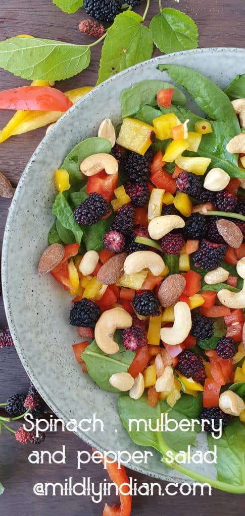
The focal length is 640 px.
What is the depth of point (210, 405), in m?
0.367
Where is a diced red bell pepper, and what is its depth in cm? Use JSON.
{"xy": [103, 184], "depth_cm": 35.0}
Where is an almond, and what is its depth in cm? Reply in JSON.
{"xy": [112, 269], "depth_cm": 35.4}
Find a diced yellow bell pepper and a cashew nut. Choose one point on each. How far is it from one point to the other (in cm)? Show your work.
Diced yellow bell pepper: at (135, 135), depth ≈ 34.9 cm
Cashew nut: at (110, 328), depth ≈ 35.4 cm
Difference in the image plane ≈ 10.6 cm
Depth difference = 35.4 − 34.9 = 0.5 cm
Total distance = √(difference in the image plane² + depth difference²) = √(10.6² + 0.5²) = 10.6 cm
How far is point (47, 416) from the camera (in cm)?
41.1
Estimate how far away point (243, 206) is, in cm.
36.0
